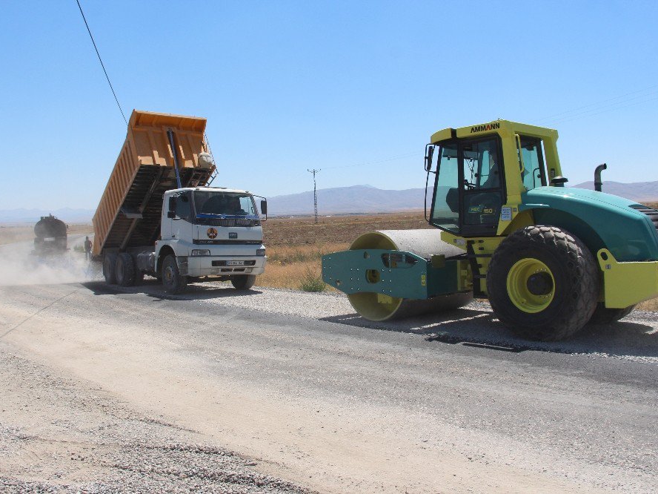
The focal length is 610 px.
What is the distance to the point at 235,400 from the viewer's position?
17.7 feet

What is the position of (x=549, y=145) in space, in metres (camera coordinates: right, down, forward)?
(3.30, -1.51, 9.18)

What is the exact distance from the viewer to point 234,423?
15.6 feet

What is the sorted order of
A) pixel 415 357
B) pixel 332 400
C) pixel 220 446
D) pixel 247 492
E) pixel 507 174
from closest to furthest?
pixel 247 492 < pixel 220 446 < pixel 332 400 < pixel 415 357 < pixel 507 174

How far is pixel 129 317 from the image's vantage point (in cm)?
1060

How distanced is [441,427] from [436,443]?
13.0 inches

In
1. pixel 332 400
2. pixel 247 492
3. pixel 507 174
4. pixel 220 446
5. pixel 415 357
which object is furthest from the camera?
pixel 507 174

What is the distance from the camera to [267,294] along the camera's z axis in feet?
45.2

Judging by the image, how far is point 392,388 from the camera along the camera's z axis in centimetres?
571

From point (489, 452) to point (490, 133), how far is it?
211 inches

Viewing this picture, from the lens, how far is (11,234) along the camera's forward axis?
7968cm

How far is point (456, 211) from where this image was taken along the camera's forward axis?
8.88m

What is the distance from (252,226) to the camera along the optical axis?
47.7 feet

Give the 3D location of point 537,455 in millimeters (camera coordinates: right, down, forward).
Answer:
(1376, 1371, 4053)

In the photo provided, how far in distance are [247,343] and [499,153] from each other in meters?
4.24

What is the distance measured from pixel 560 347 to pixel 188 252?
888 cm

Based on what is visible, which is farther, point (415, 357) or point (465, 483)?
point (415, 357)

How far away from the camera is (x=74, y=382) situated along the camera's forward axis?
607 centimetres

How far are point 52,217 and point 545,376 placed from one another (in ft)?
89.1

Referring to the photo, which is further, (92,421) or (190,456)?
(92,421)

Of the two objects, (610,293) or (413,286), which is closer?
(610,293)

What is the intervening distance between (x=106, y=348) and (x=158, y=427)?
3.49m

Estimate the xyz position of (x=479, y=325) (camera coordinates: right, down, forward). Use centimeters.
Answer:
(215, 112, 876)
